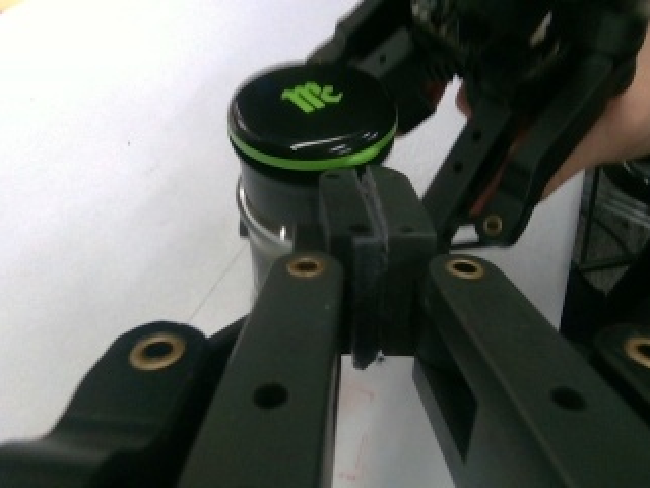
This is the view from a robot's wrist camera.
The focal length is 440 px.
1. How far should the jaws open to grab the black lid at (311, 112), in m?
0.041 metres
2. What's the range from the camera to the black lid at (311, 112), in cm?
11.0 centimetres
